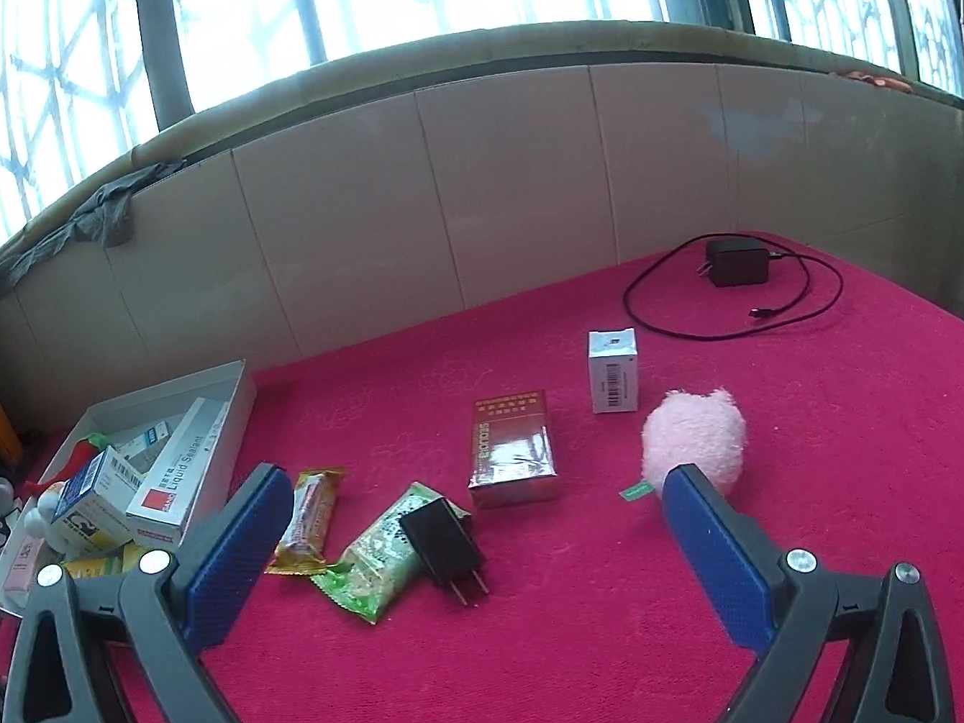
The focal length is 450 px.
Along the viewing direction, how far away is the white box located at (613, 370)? around 287 mm
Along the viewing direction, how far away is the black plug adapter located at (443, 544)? around 210 mm
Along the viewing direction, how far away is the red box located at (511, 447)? around 268 mm
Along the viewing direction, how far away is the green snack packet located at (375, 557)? around 223 mm
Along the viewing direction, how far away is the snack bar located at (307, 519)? around 242 mm
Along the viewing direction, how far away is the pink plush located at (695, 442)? around 207 mm
